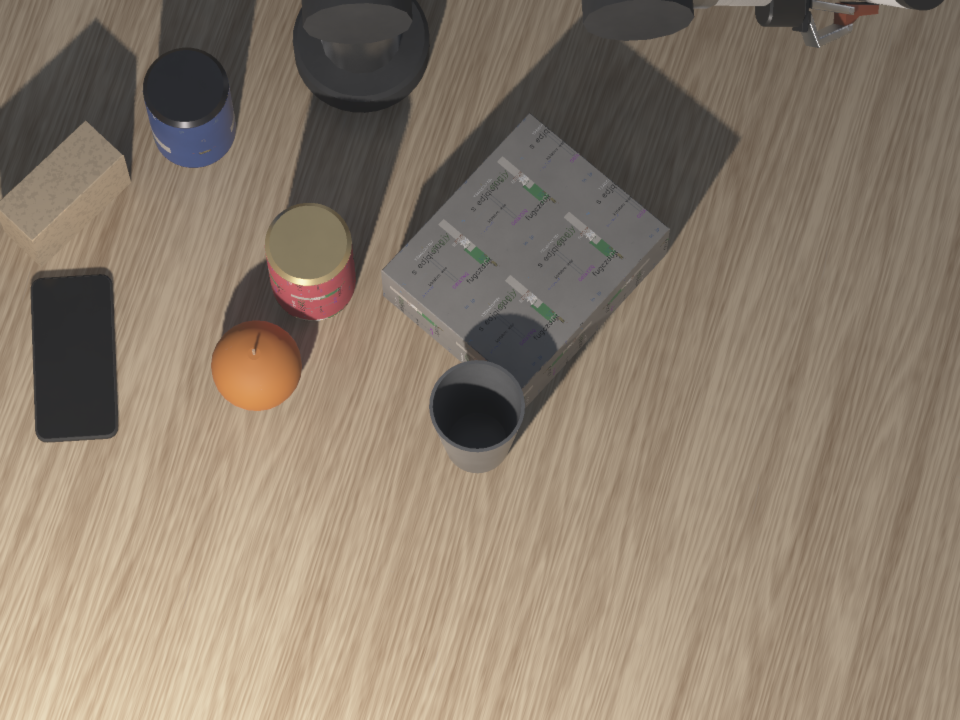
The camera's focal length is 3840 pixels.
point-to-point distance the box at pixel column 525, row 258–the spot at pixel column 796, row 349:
0.25 m
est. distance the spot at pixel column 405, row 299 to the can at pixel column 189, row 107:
0.25 m
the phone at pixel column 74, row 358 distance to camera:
3.33 m
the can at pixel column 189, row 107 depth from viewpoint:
3.29 m
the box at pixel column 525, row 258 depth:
3.29 m
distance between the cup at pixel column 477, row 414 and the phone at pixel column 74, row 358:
0.35 m
